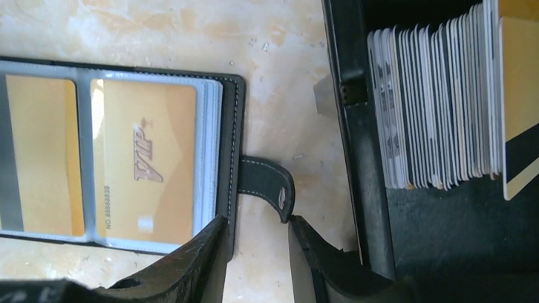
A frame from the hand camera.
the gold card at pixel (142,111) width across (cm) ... 5.3
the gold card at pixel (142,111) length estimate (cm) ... 8.5
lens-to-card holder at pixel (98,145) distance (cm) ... 16.7
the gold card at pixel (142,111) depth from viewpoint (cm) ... 16.3
